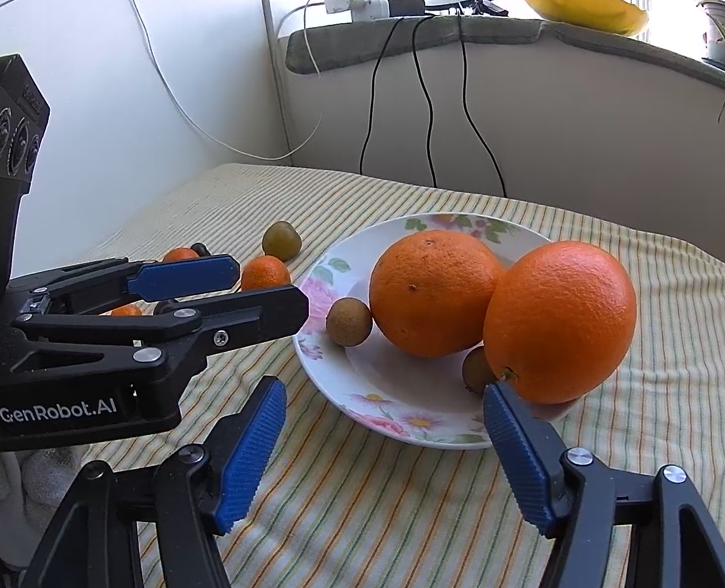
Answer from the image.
does point (413, 558) sit closer to the lens than point (447, 329) does
Reply YES or NO.
YES
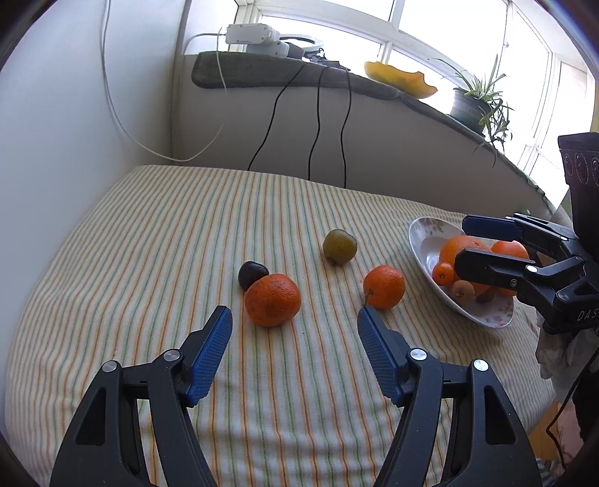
does point (437, 336) sit closer to the lens than point (333, 87) does
Reply YES or NO.
YES
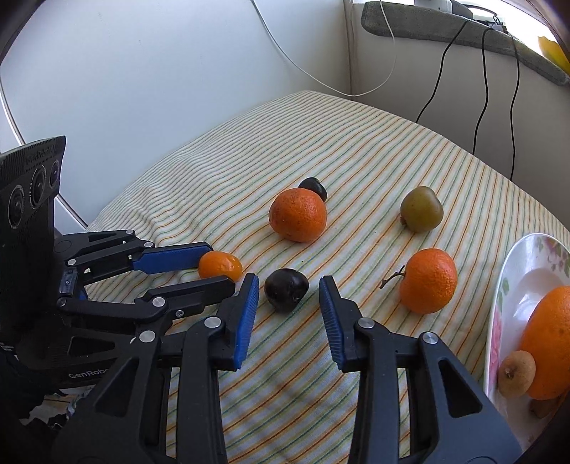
does point (382, 321) sit closer to the lens than point (184, 74) does
Reply YES or NO.
YES
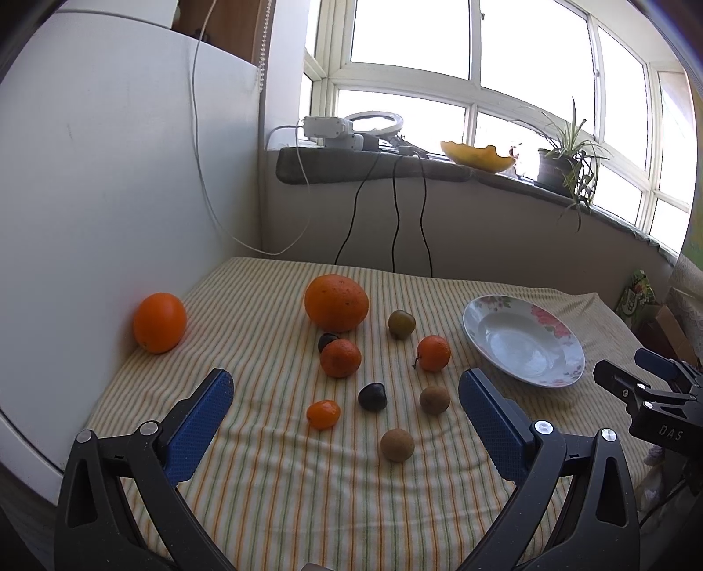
does point (444, 334) sit closer to the lens than point (384, 77) does
Reply YES or NO.
YES
